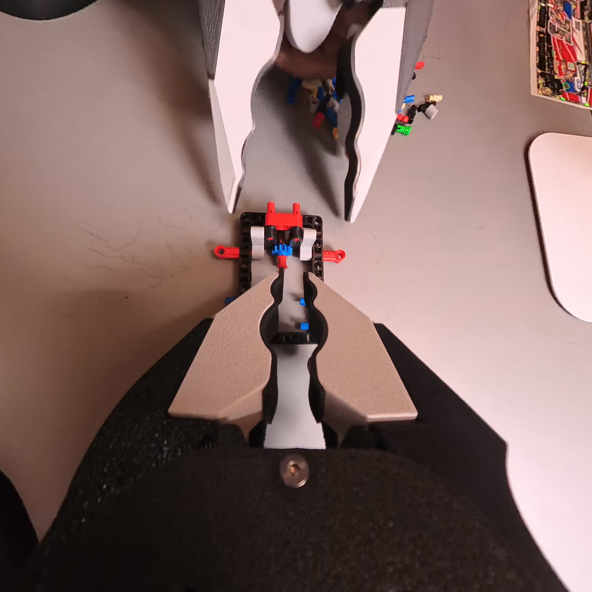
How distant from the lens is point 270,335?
0.107m

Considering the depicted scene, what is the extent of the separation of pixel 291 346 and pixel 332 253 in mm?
69

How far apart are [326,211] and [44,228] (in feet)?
0.621

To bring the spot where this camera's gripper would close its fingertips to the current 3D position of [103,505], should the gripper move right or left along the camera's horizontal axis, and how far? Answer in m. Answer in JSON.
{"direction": "left", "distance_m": 0.037}

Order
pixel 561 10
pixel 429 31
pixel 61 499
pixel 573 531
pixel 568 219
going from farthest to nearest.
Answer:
pixel 561 10
pixel 429 31
pixel 568 219
pixel 573 531
pixel 61 499

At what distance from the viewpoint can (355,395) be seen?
68 millimetres

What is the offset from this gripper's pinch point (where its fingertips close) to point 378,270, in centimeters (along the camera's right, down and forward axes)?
(6.1, -0.5, 3.0)

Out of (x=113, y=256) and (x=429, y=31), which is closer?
(x=113, y=256)

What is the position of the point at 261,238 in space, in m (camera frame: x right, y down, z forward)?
(-0.022, -0.036, 0.154)

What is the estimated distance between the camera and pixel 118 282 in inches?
6.32

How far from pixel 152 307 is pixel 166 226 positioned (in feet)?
0.185

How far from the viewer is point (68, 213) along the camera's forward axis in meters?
0.165

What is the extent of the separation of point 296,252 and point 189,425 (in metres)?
0.134

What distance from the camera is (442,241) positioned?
0.634ft

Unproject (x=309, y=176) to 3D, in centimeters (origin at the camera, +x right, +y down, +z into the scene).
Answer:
(1.1, -9.2, 19.1)

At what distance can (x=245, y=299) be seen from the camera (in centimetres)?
10.6

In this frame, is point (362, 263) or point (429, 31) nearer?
point (362, 263)

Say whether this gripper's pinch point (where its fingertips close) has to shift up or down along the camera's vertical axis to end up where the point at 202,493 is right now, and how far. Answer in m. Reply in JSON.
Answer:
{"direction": "down", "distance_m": 0.051}

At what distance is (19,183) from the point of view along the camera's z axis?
165 millimetres

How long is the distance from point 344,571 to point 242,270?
0.147 metres

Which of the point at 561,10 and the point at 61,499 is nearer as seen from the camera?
the point at 61,499

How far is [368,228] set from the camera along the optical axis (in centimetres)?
18.8

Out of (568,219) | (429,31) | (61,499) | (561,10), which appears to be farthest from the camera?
(561,10)

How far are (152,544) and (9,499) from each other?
6.56 inches

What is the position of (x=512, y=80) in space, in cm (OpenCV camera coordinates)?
(20.4, -20.4, 23.4)

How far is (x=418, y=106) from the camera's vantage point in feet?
0.699

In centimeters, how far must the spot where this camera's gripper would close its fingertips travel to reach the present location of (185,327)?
7.9
